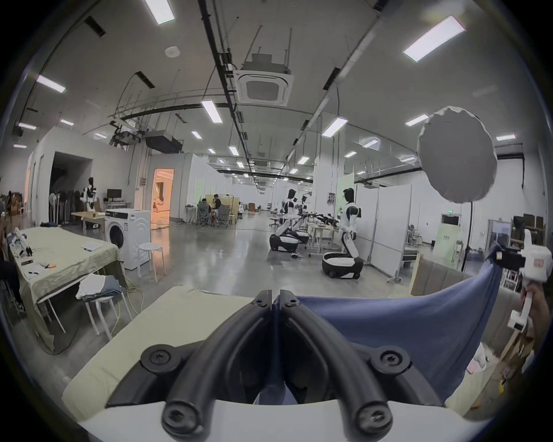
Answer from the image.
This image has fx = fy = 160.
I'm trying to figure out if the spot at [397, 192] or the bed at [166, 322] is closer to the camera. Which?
It's the bed at [166, 322].
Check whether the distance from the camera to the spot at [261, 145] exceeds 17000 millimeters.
No.
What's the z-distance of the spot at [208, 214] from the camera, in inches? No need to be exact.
It's 261 inches away.
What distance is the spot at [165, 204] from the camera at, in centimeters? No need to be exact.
Close to 681 centimeters.
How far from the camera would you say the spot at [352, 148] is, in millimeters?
I'd say 7440 millimeters.
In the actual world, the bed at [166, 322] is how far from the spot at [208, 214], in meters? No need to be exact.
approx 6.52 meters
